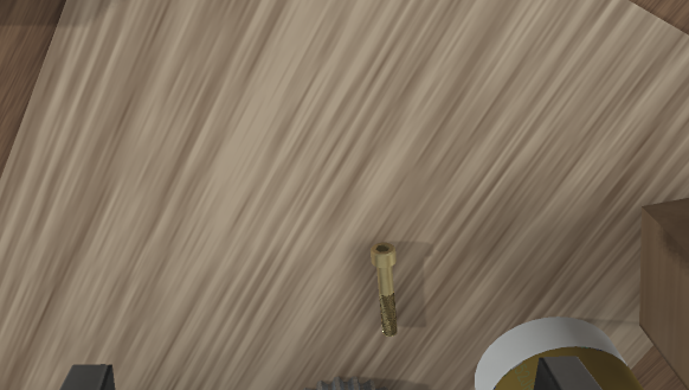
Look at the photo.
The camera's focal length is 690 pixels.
Prompt: Find the depth of the bolt at (x=386, y=286). [mm] No need to be exact.
Response: 217

Prompt: Are the camera and pixel (x=205, y=259) separated by more than 100 millimeters?
Response: yes

Prompt: distance camera pixel (x=316, y=215)
[mm] No need to be exact.
Response: 211

Prompt: From this vantage point, how far off is pixel (x=375, y=351), in mm? No need to be exact.
Response: 237

Prompt: Find the distance between pixel (x=316, y=1) and the camera. [mm] No need to be exact.
Response: 181

